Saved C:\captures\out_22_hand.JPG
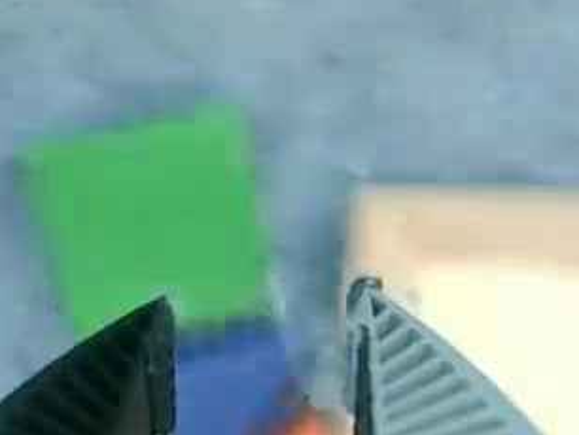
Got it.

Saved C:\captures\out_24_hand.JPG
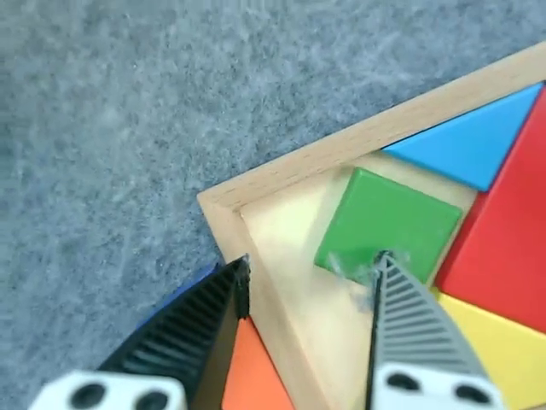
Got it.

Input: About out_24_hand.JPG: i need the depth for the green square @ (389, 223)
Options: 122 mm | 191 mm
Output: 122 mm
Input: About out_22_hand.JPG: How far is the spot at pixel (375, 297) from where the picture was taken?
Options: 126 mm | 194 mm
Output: 126 mm
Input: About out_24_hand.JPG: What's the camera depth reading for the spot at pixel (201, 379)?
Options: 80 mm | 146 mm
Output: 80 mm
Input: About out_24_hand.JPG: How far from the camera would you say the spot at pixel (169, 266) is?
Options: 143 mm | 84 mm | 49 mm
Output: 143 mm
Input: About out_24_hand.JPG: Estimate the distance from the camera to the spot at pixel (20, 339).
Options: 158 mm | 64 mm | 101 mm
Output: 158 mm
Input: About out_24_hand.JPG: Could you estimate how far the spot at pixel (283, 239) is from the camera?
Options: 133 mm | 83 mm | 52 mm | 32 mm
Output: 133 mm
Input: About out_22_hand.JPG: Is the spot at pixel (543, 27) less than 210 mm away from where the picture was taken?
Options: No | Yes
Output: Yes
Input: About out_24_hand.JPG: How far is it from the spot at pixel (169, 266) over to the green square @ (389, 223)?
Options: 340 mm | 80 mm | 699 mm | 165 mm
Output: 80 mm
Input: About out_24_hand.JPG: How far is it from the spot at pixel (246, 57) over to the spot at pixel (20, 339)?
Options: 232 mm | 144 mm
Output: 144 mm
